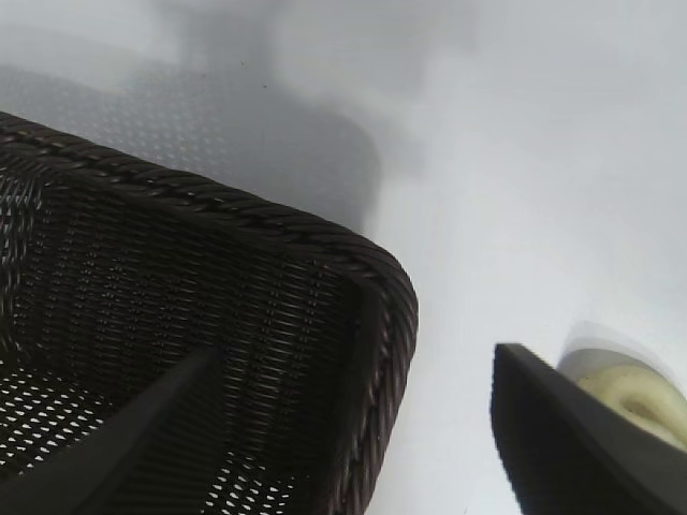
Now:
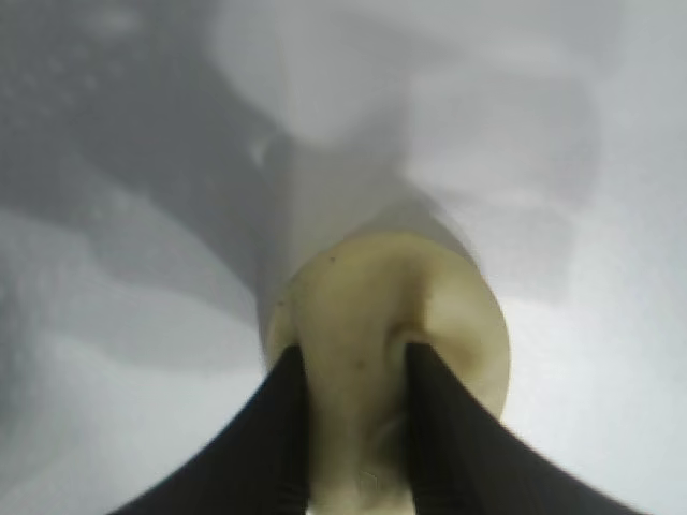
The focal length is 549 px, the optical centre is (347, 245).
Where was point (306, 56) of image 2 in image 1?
[614, 277]
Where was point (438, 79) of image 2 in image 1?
[671, 301]
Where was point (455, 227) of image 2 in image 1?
[664, 368]
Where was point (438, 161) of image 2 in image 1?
[663, 335]
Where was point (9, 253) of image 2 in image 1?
[451, 324]
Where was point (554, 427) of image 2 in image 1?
out of view
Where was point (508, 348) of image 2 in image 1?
out of view
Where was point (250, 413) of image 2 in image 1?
on the gripper
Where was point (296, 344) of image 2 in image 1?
on the gripper
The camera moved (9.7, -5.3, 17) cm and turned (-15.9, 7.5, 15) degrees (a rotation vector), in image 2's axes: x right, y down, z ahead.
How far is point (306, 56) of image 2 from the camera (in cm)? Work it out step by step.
In image 1: (614, 277)
Lens distortion: small
With the camera's turn undone = (614, 277) rotated by (15.9, -7.5, -15) degrees = (518, 66)
Shift in x = 518 - 306 = 212 px
Pixels from centre = 518 - 347 = 171 px
Depth = (focal length * move right - pixels from centre * move ahead) / shift = (549 * 9.7 - 171 * 17) / 212 = (5325.3 - 2907) / 212 = 2418.3 / 212 = 11.4 cm
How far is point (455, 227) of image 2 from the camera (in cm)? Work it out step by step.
In image 1: (664, 368)
Lens distortion: small
With the camera's turn undone = (664, 368) rotated by (15.9, -7.5, -15) degrees = (574, 141)
Shift in x = 574 - 455 = 119 px
Pixels from centre = 574 - 347 = 227 px
Depth = (focal length * move right - pixels from centre * move ahead) / shift = (549 * 9.7 - 227 * 17) / 119 = (5325.3 - 3859) / 119 = 1466.3 / 119 = 12.3 cm
